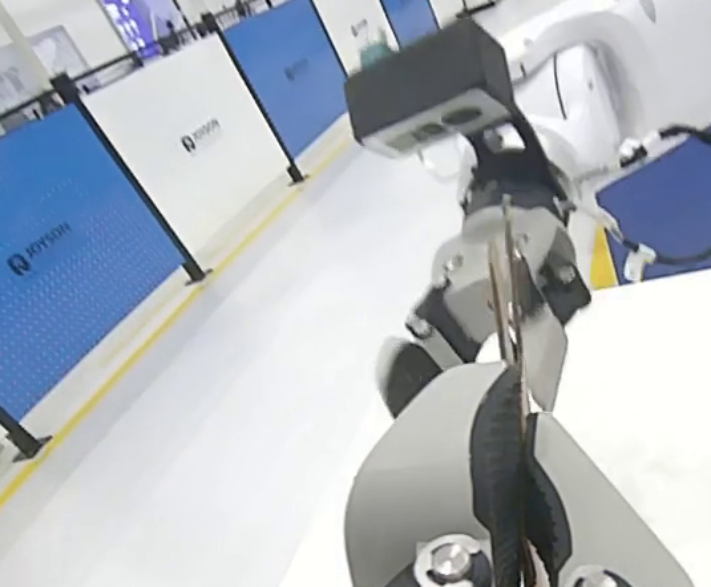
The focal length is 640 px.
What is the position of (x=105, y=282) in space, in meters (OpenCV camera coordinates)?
(-1.222, -0.034, 3.622)

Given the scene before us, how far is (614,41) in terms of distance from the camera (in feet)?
1.205

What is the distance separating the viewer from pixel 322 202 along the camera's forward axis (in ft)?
14.409

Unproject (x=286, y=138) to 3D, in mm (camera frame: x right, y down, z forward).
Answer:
(-459, -1075, 5075)

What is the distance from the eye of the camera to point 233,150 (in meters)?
4.657

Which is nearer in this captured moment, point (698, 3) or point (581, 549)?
point (581, 549)

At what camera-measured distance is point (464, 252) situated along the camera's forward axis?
1.114 feet

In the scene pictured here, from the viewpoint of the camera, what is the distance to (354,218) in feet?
12.662

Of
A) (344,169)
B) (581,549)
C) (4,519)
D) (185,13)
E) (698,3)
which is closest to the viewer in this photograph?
(581,549)

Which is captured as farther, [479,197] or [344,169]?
[344,169]

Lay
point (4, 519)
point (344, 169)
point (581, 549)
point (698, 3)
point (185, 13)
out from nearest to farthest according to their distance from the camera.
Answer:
point (581, 549), point (698, 3), point (4, 519), point (344, 169), point (185, 13)

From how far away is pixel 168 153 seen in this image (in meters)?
4.228

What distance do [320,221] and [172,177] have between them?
872 millimetres

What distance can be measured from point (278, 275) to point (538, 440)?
11.465ft

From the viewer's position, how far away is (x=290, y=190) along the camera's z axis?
196.46 inches

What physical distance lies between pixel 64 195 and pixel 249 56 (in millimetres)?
1861

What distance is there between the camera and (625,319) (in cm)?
71.0

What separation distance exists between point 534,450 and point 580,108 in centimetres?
30.5

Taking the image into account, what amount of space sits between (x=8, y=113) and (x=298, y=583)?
3509 millimetres

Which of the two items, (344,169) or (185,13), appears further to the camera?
(185,13)

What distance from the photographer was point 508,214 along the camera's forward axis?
1.068 ft

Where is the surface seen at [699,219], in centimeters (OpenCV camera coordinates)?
(84.9, -20.6, 151.5)

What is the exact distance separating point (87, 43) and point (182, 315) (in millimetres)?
3680
